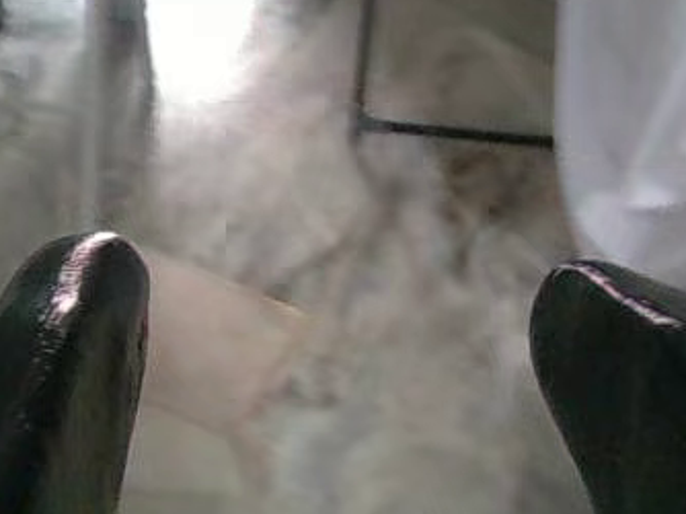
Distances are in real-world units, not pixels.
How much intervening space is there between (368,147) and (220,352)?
0.438 meters

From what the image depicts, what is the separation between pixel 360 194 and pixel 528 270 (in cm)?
25.2

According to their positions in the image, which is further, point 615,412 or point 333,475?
point 333,475

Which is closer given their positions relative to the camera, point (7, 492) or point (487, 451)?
point (7, 492)

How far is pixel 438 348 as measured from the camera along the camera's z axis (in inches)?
39.25

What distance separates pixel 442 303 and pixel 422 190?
212 mm

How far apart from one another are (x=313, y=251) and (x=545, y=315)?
98.3cm

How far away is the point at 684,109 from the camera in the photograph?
0.744 m

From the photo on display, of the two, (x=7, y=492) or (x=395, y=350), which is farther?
(x=395, y=350)

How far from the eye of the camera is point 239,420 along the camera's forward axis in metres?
0.903

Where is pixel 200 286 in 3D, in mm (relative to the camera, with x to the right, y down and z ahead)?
(-177, 37, 1022)

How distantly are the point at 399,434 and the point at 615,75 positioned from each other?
0.430 metres

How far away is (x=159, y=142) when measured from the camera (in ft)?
3.954

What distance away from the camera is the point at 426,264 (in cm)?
109.3

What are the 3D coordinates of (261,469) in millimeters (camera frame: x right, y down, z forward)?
(-86, 221, 869)

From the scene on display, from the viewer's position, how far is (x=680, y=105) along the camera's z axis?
29.28 inches

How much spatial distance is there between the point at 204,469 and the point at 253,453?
54 millimetres

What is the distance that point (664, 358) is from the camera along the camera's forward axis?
0.075 m

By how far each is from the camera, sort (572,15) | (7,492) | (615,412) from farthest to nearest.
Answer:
(572,15) > (615,412) > (7,492)

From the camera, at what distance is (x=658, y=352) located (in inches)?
3.00

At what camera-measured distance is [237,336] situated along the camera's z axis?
97.6 centimetres

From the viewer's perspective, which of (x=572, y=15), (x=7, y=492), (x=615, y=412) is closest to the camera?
(x=7, y=492)

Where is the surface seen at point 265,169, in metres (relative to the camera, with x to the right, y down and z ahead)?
(-0.112, -0.125, 1.186)
